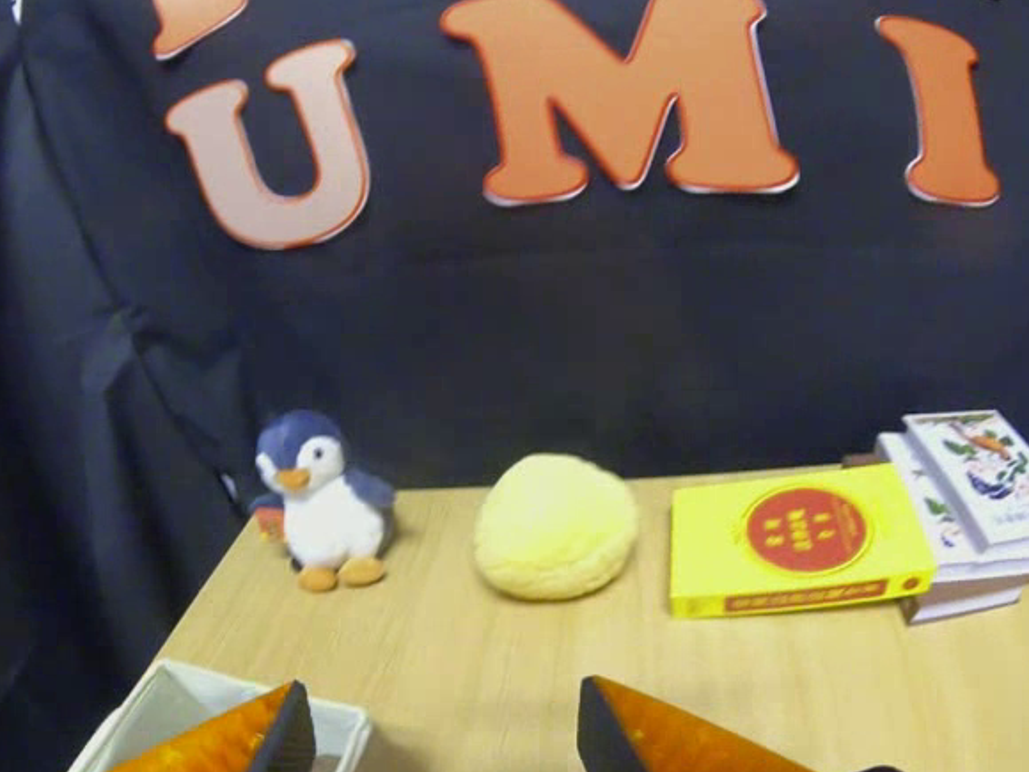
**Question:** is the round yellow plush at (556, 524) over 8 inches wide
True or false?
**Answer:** False.

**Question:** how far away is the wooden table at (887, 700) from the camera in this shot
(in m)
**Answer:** 0.349 meters.

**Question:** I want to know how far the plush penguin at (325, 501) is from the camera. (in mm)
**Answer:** 644 millimeters.

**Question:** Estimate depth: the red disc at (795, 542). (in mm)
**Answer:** 483 millimeters.

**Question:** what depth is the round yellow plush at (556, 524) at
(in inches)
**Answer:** 21.2 inches.

